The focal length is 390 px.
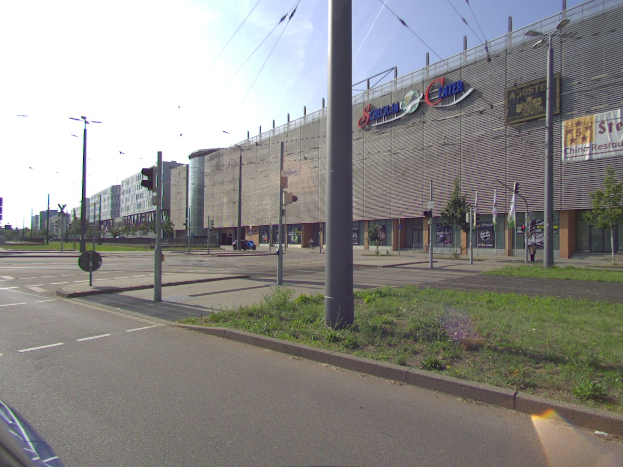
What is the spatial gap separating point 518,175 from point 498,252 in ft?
27.0

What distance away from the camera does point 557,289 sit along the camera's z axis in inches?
480

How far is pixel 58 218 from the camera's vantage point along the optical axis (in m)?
37.8

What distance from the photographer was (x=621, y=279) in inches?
609

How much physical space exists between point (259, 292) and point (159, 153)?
445 centimetres

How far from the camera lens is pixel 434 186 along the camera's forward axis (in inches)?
1884

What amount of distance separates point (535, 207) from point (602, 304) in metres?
34.0

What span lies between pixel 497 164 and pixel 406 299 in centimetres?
3752

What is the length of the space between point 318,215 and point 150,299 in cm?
5636

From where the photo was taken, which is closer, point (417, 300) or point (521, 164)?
point (417, 300)

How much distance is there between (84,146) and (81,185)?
3736mm

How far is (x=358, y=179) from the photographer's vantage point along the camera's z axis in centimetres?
5925

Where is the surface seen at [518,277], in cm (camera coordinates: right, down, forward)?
(887, 183, 1630)

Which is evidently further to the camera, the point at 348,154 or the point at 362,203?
the point at 362,203

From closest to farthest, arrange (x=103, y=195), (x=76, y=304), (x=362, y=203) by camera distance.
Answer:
(x=76, y=304) < (x=103, y=195) < (x=362, y=203)

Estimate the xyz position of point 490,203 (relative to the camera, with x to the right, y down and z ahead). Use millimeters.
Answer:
(19694, -3183, 42026)

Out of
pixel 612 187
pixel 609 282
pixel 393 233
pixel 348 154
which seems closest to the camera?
pixel 348 154

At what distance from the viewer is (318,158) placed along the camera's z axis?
66.1m

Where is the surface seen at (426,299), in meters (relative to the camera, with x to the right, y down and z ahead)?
(2.92, 1.63, 9.71)

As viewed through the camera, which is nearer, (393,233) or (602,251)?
(602,251)

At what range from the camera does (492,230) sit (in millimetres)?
42383

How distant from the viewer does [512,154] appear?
40392 millimetres

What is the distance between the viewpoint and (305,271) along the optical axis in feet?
65.9
